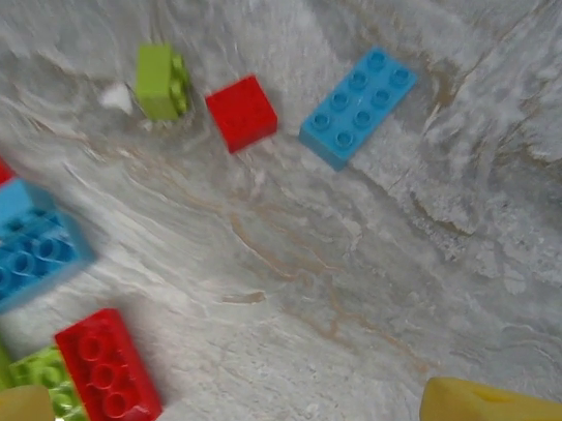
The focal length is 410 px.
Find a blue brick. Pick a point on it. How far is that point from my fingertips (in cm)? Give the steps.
Where the fingertips would meet: pixel (236, 401), depth ≈ 9.3 cm
Blue brick: pixel (358, 91), depth ≈ 22.3 cm
Ahead = object depth − fingertip depth = 22.3 − 9.3 = 13.0 cm
Right of the fingertips ≈ 6.9 cm
Down from the fingertips ≈ -12.3 cm
Distance = √(ahead² + right² + down²) = √(13.0² + 6.9² + (-12.3)²) = 19.2 cm
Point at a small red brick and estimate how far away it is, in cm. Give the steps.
Pixel: (242, 112)
Edge pixels: (229, 86), (257, 140)
Size in the image = √((257 − 229)² + (140 − 86)²) = 61 px
True size ≈ 3.4 cm
Depth = focal length × true size ÷ size in the image = 410 × 3.4 ÷ 61 = 22.9 cm
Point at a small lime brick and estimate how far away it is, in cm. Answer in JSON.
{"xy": [160, 80], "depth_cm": 22.0}
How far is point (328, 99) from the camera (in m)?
0.224
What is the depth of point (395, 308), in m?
0.223
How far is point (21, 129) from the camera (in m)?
0.257
